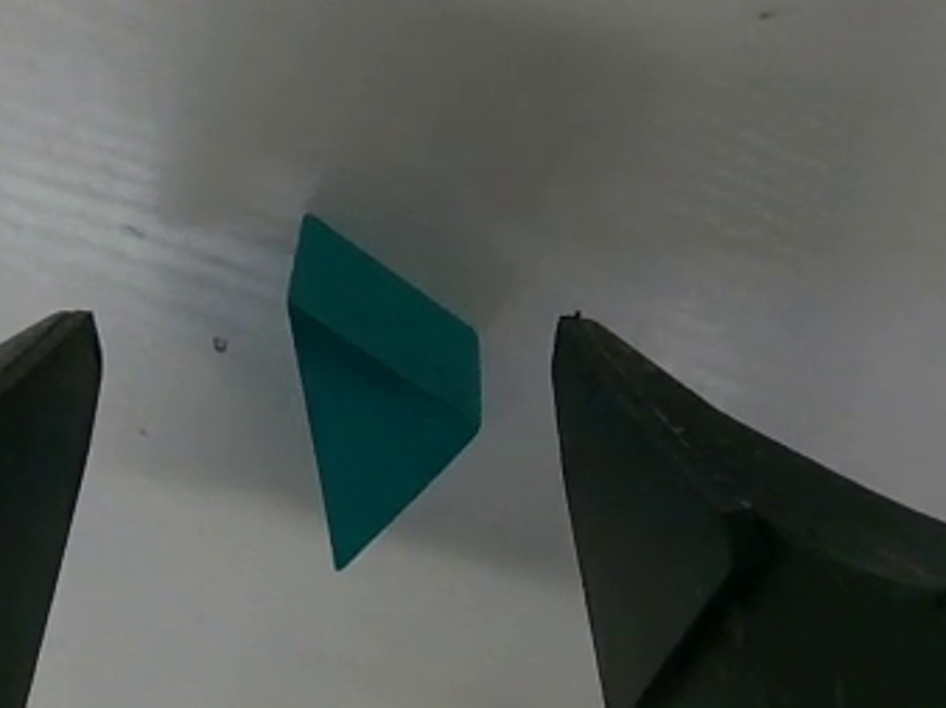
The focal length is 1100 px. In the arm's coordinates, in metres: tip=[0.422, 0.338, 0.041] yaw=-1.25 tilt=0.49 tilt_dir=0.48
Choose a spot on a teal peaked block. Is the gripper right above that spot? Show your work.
Teal peaked block: at (379, 393)
Where the gripper would land: (320, 342)
Error right in the picture ≈ 0.008 m
Error up in the picture ≈ -0.006 m
Picture right, in the arm's axes = (cos(yaw), sin(yaw)) = (cos(-1.25), sin(-1.25)) = (0.315, -0.949)
Picture up, in the arm's axes = (-sin(yaw), cos(yaw)) = (0.949, 0.315)
Move = error right · picture right + error up · picture up = 0.008 · (0.315, -0.949) + (-0.006) · (0.949, 0.315) = (-0.003, -0.009) m
Goal = tip + move = (0.422, 0.338) + (-0.003, -0.009) = (0.419, 0.329) m
Length of the move = √((-0.003)² + (-0.009)²) = 0.009 m
Lined up (within 0.02 m)? 0.009 < 0.02, so yes
